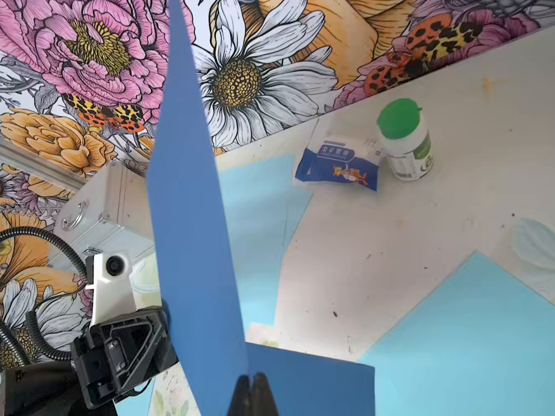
Operator: Estimate how far from the lens the spot at pixel 12,70 is.
Robot: 0.481m.
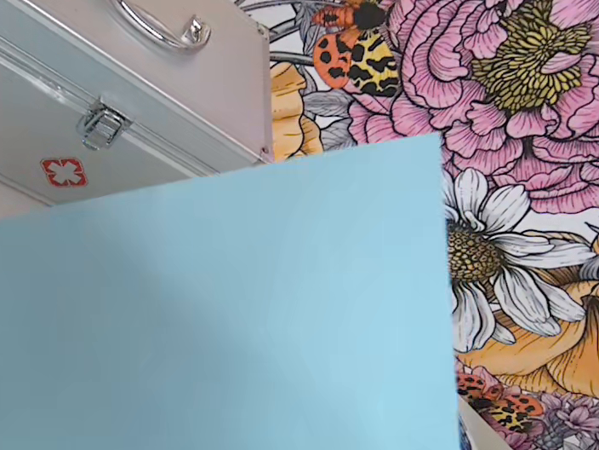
Operator: Estimate how far from the lens the spot at pixel 356,190 is.
Robot: 0.204m.
